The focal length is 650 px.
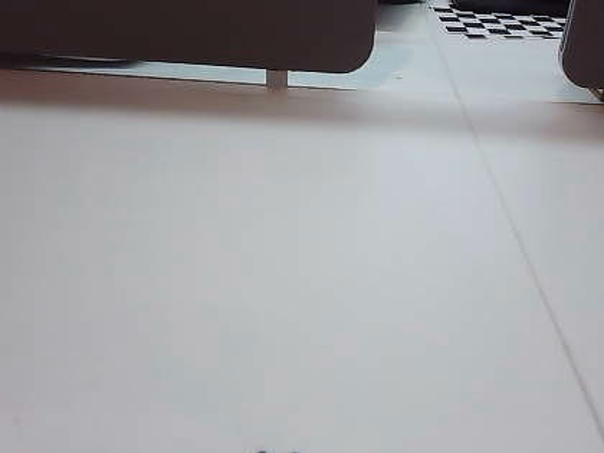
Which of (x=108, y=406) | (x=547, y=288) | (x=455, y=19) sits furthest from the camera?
(x=455, y=19)

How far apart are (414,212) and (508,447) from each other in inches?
8.66

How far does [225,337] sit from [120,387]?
0.195ft

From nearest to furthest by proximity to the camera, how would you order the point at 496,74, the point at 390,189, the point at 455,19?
the point at 390,189
the point at 496,74
the point at 455,19

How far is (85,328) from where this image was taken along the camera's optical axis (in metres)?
0.36

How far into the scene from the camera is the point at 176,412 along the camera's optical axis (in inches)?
12.07

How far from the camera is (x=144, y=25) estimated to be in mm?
679

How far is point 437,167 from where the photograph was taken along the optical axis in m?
0.55

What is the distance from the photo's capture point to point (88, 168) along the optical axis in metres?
0.53

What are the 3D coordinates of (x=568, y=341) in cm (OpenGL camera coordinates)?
(14.9, -6.4, -35.7)

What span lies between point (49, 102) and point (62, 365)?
0.39 metres

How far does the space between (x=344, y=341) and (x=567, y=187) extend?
0.28 meters

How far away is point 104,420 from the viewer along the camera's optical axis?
0.30 meters

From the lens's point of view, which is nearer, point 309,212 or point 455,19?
point 309,212

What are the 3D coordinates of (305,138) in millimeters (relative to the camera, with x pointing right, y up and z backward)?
(3, 80, -595)

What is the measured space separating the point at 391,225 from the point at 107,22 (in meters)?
0.40

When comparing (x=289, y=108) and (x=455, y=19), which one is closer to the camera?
(x=289, y=108)

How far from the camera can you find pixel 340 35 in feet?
2.20

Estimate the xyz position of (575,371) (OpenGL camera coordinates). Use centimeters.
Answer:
(14.4, -7.6, -33.6)

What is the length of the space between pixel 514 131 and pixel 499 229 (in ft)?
0.66

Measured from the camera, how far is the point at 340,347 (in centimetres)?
34.8

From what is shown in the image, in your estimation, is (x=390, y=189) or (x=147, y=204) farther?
(x=390, y=189)

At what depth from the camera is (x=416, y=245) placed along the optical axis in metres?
0.44
